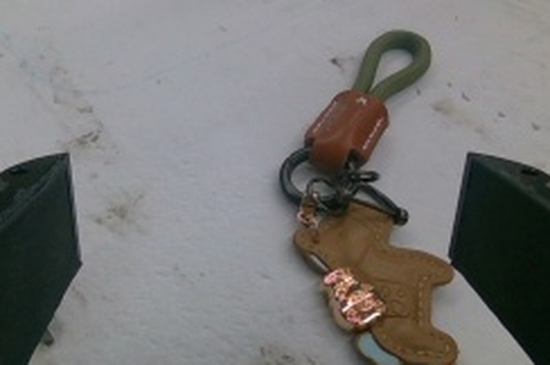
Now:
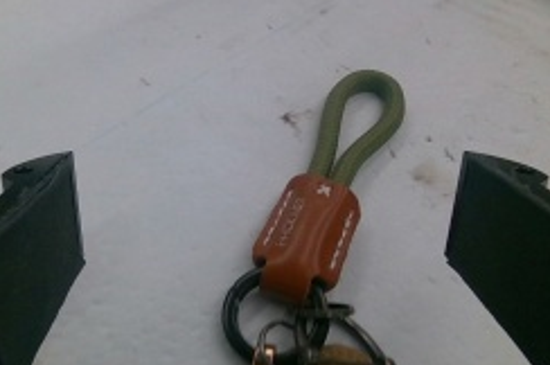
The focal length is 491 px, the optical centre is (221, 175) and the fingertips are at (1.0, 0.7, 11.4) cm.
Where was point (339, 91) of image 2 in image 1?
[378, 43]
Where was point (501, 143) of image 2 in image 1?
[510, 92]
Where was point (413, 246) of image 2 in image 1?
[429, 152]
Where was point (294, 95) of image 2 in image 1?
[341, 46]
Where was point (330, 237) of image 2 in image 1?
[364, 128]
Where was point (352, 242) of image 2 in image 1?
[382, 137]
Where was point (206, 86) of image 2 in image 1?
[271, 35]
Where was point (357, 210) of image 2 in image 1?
[386, 118]
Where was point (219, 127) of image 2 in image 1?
[281, 62]
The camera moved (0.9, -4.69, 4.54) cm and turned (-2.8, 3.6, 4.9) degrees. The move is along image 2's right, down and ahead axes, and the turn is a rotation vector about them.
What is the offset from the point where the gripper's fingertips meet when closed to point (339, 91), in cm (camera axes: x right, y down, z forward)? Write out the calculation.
Match in image 1: (378, 43)
Lens distortion: small
Corrected for the turn = (378, 43) rotated by (2.8, -3.6, -4.9) degrees = (334, 8)
Parallax in y = 8 − 91 = -83 px
Pixels from centre = 8 − 175 = -167 px
Depth = (focal length × move down − pixels from centre × move ahead) / parallax = (491 × (-4.69) − (-167) × 4.54) / (-83) = (-2302.79 − (-758.18)) / (-83) = -1544.61 / (-83) = 18.6 cm
Right of the camera = (x − centre x) × depth / focal length = (339 − 221) × 18.6 / 491 = 4.5 cm
Down from the camera = (y − centre y) × depth / focal length = (91 − 175) × 18.6 / 491 = -3.2 cm
Offset = (right, down, depth) − fingertips = (4.5, -3.2, 18.6) − (1.0, 0.7, 11.4) = (3.5, -3.9, 7.2) cm
Would the fingertips close on that exact spot? no
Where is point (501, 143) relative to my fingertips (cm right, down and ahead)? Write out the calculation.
Match in image 1: (510, 92)
Lens distortion: small
Corrected for the turn = (510, 92) rotated by (2.8, -3.6, -4.9) degrees = (464, 48)
Parallax in y = 48 − 143 = -95 px
Pixels from centre = 48 − 175 = -127 px
Depth = (focal length × move down − pixels from centre × move ahead) / parallax = (491 × (-4.69) − (-127) × 4.54) / (-95) = (-2302.79 − (-576.58)) / (-95) = -1726.21 / (-95) = 18.2 cm
Right of the camera = (x − centre x) × depth / focal length = (501 − 221) × 18.2 / 491 = 10.4 cm
Down from the camera = (y − centre y) × depth / focal length = (143 − 175) × 18.2 / 491 = -1.2 cm
Offset = (right, down, depth) − fingertips = (10.4, -1.2, 18.2) − (1.0, 0.7, 11.4) = (9.4, -1.9, 6.8) cm
Would the fingertips close on that exact spot? no
